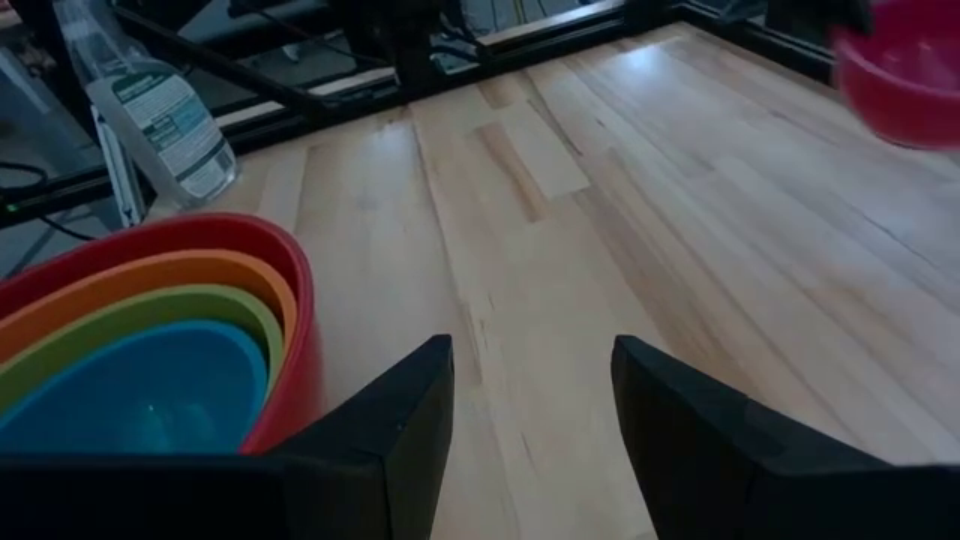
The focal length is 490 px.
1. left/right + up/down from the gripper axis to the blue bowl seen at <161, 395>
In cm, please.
19.1 to the left, then 10.3 down
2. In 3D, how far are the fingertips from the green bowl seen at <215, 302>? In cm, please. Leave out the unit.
22.5
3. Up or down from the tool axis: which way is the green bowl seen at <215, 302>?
down
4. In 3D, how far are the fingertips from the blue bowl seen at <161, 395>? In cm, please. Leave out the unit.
25.4
